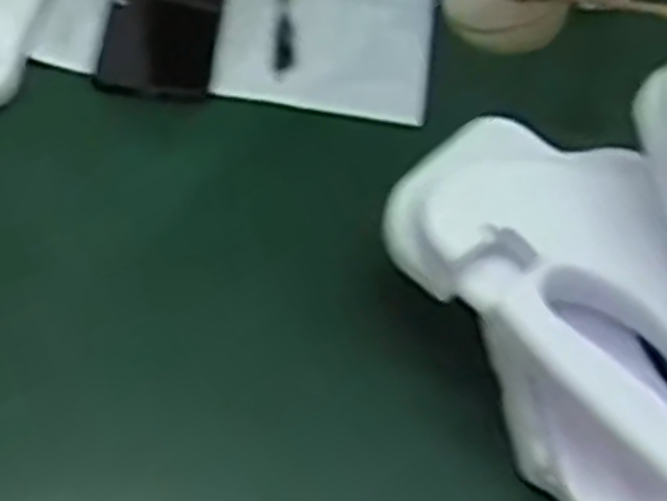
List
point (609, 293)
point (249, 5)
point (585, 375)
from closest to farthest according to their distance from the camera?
point (585, 375) < point (609, 293) < point (249, 5)

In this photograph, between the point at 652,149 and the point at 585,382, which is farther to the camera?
the point at 652,149

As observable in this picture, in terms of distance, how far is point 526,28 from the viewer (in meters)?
0.78

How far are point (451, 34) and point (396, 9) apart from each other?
0.162 ft

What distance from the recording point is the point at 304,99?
0.70m

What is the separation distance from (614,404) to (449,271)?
10.3 centimetres

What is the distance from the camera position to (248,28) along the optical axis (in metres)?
0.72

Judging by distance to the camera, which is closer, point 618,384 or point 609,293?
point 618,384

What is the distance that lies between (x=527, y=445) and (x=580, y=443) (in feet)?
0.12

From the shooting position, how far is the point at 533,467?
1.742 feet

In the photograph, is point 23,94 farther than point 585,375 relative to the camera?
Yes

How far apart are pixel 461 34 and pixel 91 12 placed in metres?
0.29

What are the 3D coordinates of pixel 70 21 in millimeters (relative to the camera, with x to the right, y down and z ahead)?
(-181, -158, 691)

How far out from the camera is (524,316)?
1.657 ft

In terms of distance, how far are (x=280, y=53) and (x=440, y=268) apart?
0.26 metres

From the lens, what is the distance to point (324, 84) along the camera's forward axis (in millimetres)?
720

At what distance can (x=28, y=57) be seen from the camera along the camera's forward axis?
66.7 centimetres

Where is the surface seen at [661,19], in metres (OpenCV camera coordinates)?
(0.206, -0.146, 0.662)

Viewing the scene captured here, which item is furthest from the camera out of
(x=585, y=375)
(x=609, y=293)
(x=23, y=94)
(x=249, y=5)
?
(x=249, y=5)

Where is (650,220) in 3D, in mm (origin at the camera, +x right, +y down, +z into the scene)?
(159, -15, 526)

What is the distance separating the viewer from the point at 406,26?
2.499ft

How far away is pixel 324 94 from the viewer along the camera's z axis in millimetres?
713

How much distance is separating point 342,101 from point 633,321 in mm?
267
